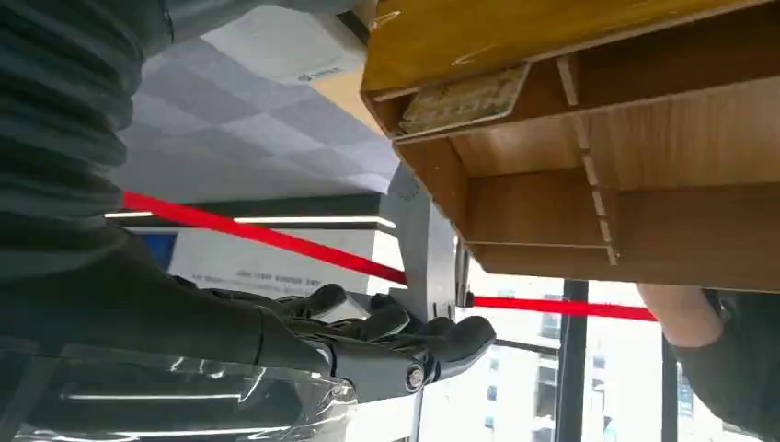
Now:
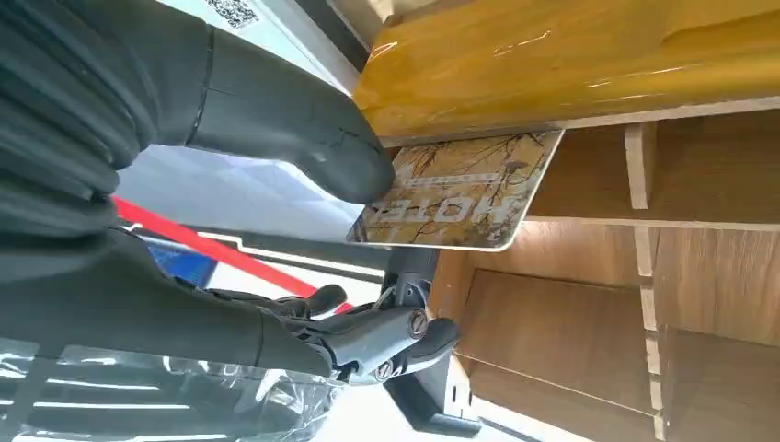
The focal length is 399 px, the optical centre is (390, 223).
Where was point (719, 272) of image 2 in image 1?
[638, 141]
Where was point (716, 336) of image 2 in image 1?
[643, 191]
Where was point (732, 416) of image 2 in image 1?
[656, 242]
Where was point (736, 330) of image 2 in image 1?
[655, 182]
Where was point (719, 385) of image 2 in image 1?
[647, 224]
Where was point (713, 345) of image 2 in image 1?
[641, 198]
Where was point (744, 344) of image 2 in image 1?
[661, 192]
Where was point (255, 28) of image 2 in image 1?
out of view
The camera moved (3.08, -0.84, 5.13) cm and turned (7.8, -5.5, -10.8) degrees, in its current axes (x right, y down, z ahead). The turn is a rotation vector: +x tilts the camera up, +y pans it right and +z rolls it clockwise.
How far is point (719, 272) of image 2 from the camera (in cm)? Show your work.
Match in image 1: (638, 141)
Lens distortion: small
Without the rotation = (638, 141) rotated by (-7.8, 5.5, 10.8) degrees = (698, 246)
Shift in y = 246 − 272 = -26 px
Pixels from centre = 246 − 223 = 23 px
Depth = (focal length × move down − pixels from centre × move ahead) / shift = (399 × (-0.84) − 23 × 5.13) / (-26) = (-335.16 − 117.99) / (-26) = -453.15 / (-26) = 17.4 cm
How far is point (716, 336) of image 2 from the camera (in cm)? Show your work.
Match in image 1: (643, 191)
Lens distortion: small
Without the rotation = (643, 191) rotated by (-7.8, 5.5, 10.8) degrees = (699, 300)
Shift in y = 300 − 336 = -36 px
Pixels from centre = 300 − 223 = 77 px
Depth = (focal length × move down − pixels from centre × move ahead) / shift = (399 × (-0.84) − 77 × 5.13) / (-36) = (-335.16 − 395.01) / (-36) = -730.17 / (-36) = 20.3 cm
